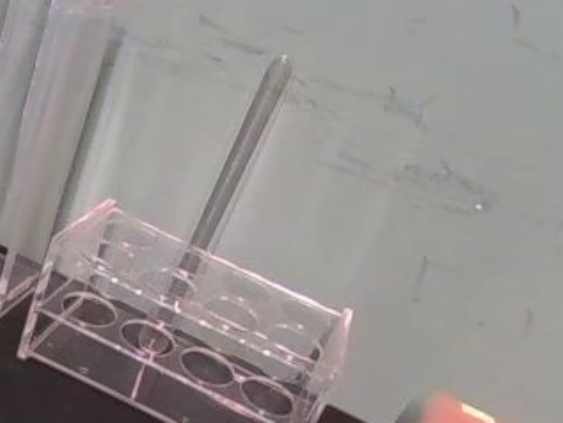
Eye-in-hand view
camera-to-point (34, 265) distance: 0.403 m.
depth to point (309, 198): 0.398 m.
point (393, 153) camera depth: 0.384 m.
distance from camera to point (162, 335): 0.398 m.
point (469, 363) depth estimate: 0.409 m.
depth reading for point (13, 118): 0.412 m.
